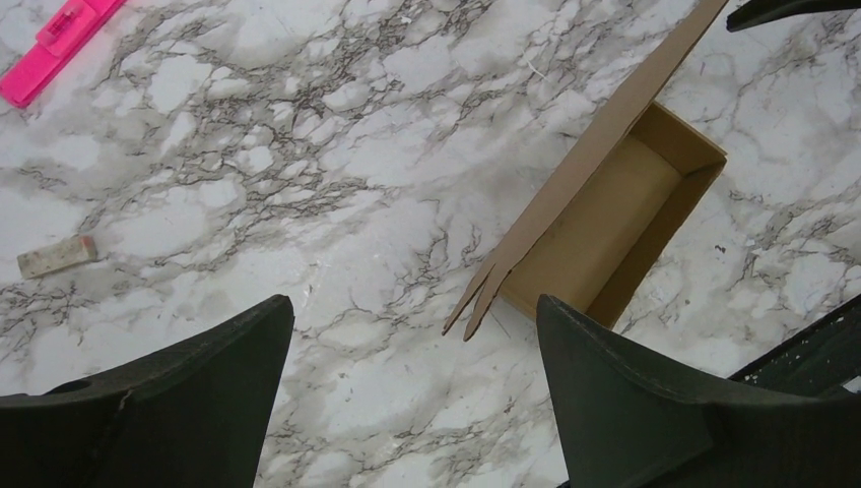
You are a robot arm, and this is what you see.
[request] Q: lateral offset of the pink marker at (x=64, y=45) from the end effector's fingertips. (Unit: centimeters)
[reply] 29.6 centimetres to the left
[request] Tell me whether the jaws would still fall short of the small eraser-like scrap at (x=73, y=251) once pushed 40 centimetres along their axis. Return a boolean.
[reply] false
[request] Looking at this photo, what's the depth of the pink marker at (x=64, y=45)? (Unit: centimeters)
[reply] about 36.0 centimetres
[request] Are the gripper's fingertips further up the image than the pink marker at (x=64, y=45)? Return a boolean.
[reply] false
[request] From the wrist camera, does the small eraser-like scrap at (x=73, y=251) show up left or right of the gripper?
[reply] left
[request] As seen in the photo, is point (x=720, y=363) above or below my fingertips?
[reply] below
